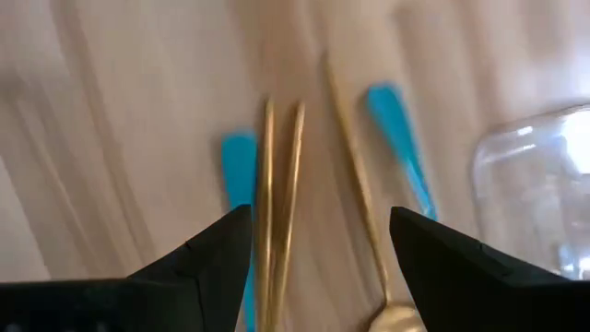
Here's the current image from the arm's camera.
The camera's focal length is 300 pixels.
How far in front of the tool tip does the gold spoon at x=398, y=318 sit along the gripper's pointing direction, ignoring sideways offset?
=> I'd say 47 mm.
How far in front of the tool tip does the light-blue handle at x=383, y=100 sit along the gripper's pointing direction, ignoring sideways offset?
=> I'd say 87 mm.
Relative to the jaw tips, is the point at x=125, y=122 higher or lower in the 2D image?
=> The point at x=125, y=122 is higher in the 2D image.
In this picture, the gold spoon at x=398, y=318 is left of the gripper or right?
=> For the gold spoon at x=398, y=318, it's right.
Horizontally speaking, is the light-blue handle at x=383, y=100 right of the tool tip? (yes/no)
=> yes
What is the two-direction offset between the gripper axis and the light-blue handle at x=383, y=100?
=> Go 40 mm right and 29 mm up.
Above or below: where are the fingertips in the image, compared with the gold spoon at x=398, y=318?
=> The fingertips appear above the gold spoon at x=398, y=318 in the image.
